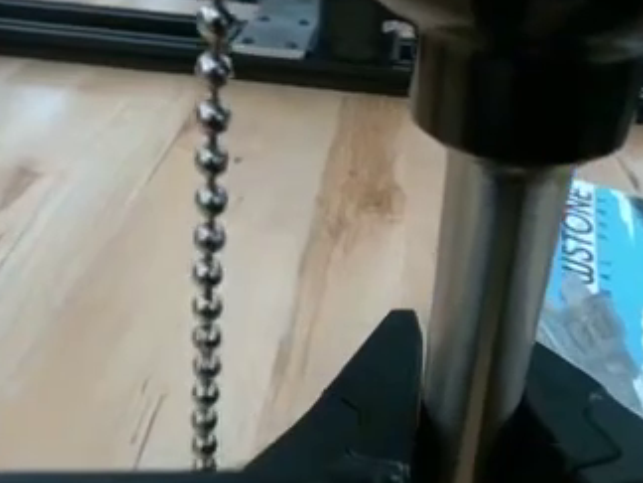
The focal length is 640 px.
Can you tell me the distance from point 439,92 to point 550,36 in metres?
0.012

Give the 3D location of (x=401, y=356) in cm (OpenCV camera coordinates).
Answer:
(1.1, 1.5, 8.4)

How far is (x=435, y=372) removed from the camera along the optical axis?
0.239ft

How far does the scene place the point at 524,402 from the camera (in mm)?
71

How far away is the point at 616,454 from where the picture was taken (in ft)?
0.192

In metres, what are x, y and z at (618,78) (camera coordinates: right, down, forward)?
(0.026, -0.014, 0.054)

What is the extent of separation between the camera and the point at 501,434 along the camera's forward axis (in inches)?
2.89

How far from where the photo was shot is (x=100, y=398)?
0.233 metres

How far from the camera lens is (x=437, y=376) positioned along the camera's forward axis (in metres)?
0.072

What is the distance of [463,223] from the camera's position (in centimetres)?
6.4

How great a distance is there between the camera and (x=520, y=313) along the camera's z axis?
0.066 meters

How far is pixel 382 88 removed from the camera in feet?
1.461

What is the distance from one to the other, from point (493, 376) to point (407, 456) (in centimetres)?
1.4

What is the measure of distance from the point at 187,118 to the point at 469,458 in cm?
34.9

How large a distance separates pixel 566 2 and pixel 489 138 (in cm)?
1.4

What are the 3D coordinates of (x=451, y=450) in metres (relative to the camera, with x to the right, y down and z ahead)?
(0.015, 0.024, 0.075)
